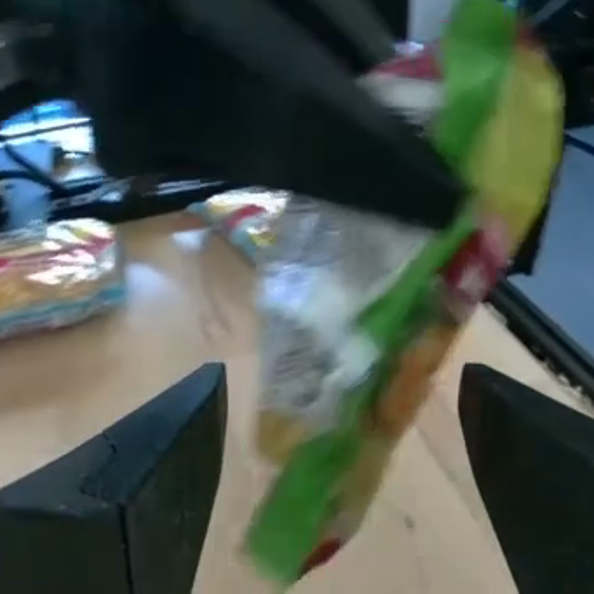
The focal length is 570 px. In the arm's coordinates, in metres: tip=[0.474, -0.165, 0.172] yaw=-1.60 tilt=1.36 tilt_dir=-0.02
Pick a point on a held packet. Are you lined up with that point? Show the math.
Held packet: at (424, 298)
Spot straight below the gripper: (341, 384)
Gap right in the image ≈ 0.016 m
Gap up in the image ≈ 0.006 m
Image right, in the arm's axes = (cos(yaw), sin(yaw)) = (cos(-1.60), sin(-1.60)) = (-0.029, -1.000)
Image up, in the arm's axes = (-sin(yaw), cos(yaw)) = (1.000, -0.029)
Move = gap right · image right + gap up · image up = 0.016 · (-0.029, -1.000) + 0.006 · (1.000, -0.029) = (0.006, -0.016) m
New position = tip + move = (0.474, -0.165) + (0.006, -0.016) = (0.480, -0.181) m
Distance to move = √(0.006² + (-0.016)²) = 0.017 m
Lined up (within 0.02 m)? 0.017 < 0.02, so yes
